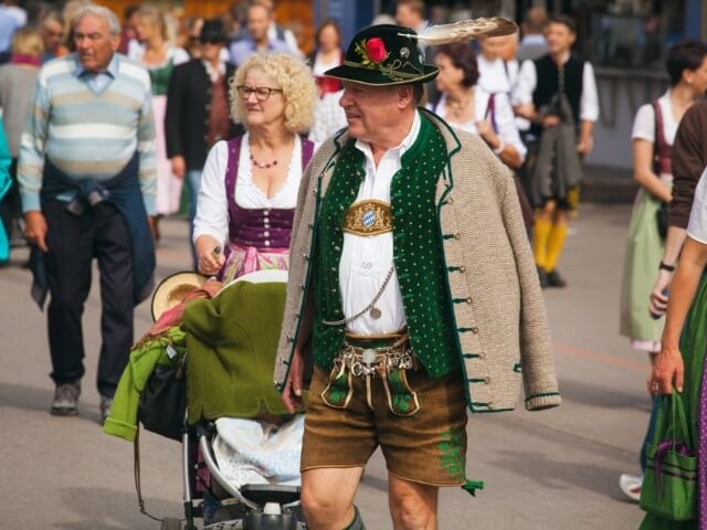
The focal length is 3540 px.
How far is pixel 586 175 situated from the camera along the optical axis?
39107mm

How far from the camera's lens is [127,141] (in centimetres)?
1735

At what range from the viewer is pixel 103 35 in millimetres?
17229

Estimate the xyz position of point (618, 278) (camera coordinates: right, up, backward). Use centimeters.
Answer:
(206, -11, -2756)

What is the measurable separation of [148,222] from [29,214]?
0.85m

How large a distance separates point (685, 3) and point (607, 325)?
1465 centimetres

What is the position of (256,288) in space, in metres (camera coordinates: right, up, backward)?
(-0.32, -0.08, -11.77)

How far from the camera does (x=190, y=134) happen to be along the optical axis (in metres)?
24.7

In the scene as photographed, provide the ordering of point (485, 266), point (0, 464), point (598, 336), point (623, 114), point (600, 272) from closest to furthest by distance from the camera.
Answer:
point (485, 266), point (0, 464), point (598, 336), point (600, 272), point (623, 114)

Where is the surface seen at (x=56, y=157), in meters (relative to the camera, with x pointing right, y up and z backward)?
(-1.44, 0.52, -17.18)

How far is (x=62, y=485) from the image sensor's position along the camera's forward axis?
581 inches

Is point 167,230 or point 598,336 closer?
point 598,336

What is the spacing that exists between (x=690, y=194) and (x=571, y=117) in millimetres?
14552

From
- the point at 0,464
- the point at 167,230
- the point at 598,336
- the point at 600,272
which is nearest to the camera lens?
the point at 0,464

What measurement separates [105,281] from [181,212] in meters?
16.2

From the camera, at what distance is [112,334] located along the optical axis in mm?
17369

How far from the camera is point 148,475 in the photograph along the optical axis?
15.1m

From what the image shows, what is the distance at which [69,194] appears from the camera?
678 inches

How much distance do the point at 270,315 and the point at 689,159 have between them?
1.69 metres

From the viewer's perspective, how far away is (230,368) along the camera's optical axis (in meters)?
11.8

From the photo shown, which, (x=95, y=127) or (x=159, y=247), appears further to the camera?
(x=159, y=247)

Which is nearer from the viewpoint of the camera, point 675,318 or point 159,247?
point 675,318

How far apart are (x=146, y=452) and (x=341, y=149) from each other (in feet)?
20.2
